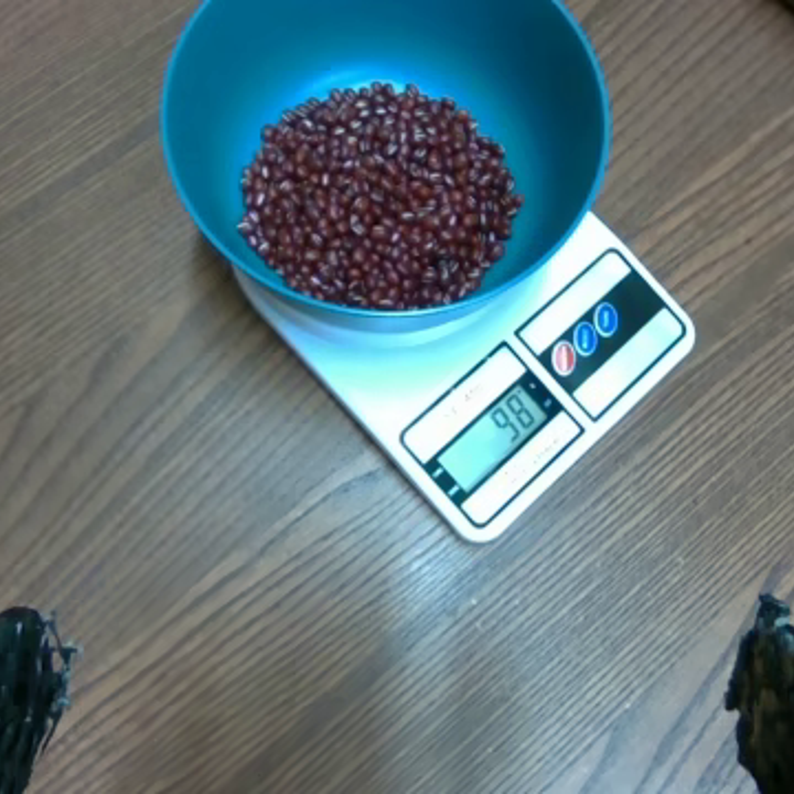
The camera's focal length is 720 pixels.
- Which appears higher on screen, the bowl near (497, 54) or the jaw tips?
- the bowl near (497, 54)
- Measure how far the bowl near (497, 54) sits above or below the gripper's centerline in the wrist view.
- up: 7.1cm
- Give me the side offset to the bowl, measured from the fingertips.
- right: 4.1cm
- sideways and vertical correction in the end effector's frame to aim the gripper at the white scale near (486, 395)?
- right: 3.7cm and down: 6.9cm
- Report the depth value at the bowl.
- approximately 31.5cm
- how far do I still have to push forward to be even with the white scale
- approximately 22.1cm
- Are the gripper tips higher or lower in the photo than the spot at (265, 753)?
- higher
